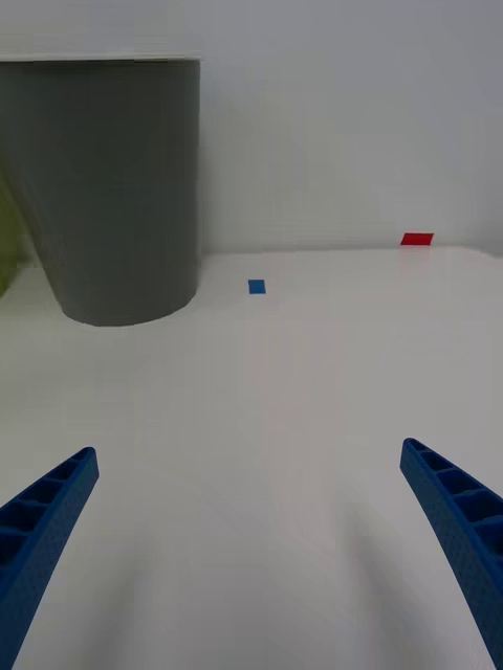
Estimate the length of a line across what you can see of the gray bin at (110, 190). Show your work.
True size ~ 23.1 cm
Opposite edges: (100, 60), (100, 326)
Size in pixels = 326 - 60 = 266 px
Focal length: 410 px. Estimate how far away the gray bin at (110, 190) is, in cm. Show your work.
Distance = focal length * true size / size in pixels = 410 * 23.1 / 266 = 35.6 cm
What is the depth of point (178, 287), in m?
0.430
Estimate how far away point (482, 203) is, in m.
0.568
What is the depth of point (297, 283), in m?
0.498
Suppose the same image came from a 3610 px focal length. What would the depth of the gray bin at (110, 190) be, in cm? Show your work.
Distance = focal length * true size / size in pixels = 3610 * 23.1 / 266 = 313.5 cm
